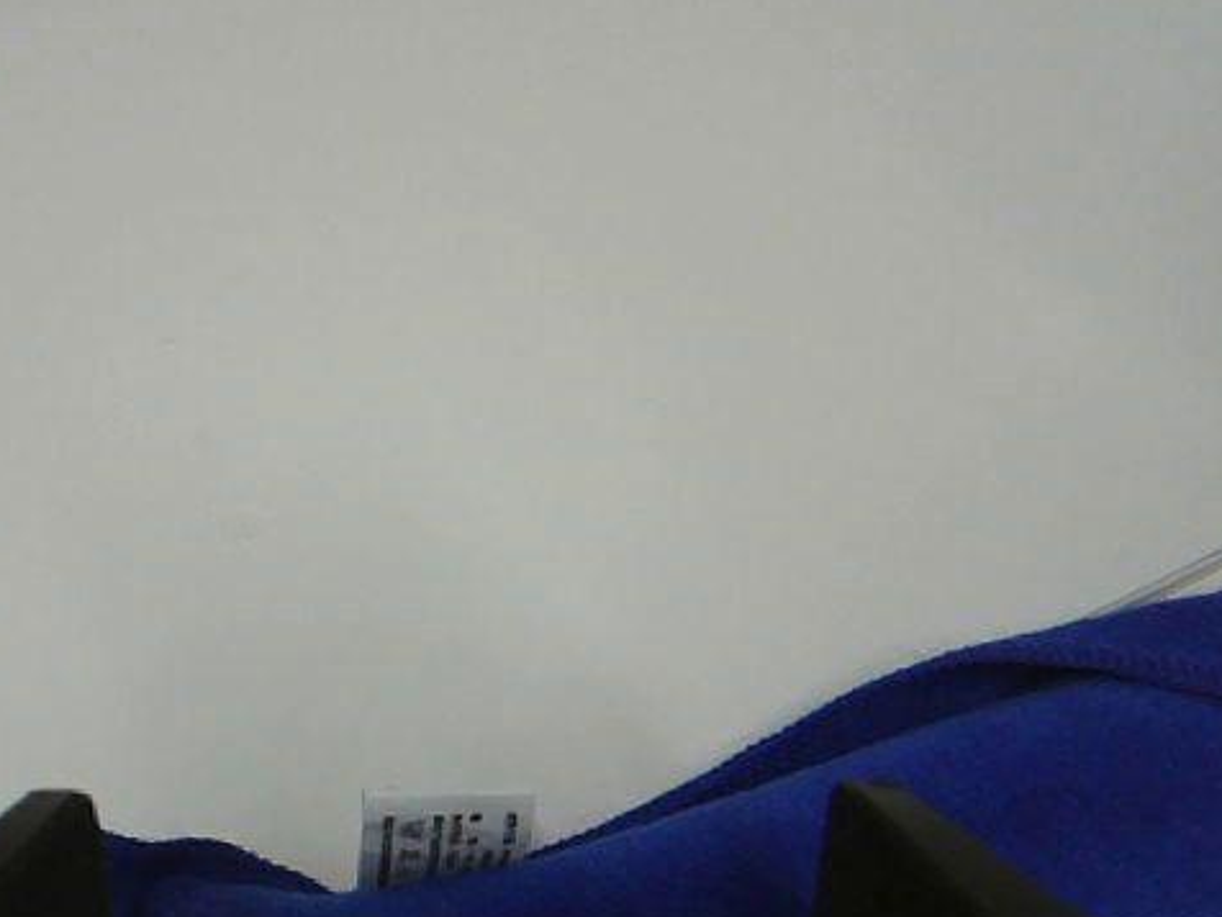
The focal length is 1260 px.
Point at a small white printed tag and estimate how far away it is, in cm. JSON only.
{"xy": [445, 838], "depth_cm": 21.5}
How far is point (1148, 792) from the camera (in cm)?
21.5
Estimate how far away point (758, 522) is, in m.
0.26
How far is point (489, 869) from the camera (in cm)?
20.9
